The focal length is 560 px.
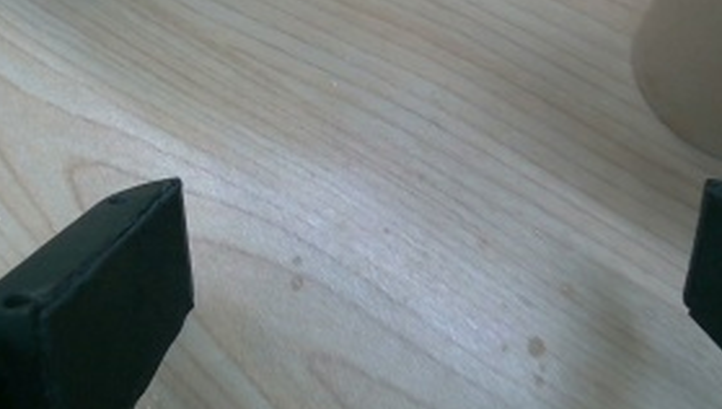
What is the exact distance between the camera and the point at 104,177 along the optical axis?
0.417ft

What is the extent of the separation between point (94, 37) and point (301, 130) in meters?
0.059

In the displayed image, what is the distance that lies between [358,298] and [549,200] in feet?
0.156

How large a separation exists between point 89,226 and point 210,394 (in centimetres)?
5.0

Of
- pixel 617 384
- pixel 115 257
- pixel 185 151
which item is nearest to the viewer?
pixel 115 257

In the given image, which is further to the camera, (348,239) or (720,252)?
(348,239)

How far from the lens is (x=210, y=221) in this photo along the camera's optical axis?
0.123 meters

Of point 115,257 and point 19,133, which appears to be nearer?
point 115,257

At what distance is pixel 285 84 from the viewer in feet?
0.445

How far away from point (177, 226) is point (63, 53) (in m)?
0.082

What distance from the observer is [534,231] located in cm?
12.1

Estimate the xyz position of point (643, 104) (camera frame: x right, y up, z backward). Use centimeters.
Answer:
(6.9, 2.4, -13.2)

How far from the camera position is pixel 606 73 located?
5.35 inches

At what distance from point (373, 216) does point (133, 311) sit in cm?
6.0

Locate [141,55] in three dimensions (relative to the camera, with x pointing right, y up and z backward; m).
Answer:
(-0.054, 0.037, -0.139)

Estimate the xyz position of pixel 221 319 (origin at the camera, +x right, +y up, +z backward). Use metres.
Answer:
(-0.028, -0.023, -0.115)

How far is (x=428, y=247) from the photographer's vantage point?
120 millimetres

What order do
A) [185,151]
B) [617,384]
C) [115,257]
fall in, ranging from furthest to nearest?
[185,151], [617,384], [115,257]

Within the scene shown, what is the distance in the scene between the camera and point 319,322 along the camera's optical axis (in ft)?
0.376

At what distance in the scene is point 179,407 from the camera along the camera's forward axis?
0.109 metres

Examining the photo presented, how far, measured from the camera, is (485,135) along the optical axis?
0.426ft

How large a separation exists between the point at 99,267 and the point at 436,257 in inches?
2.76

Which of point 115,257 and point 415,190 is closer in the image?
point 115,257
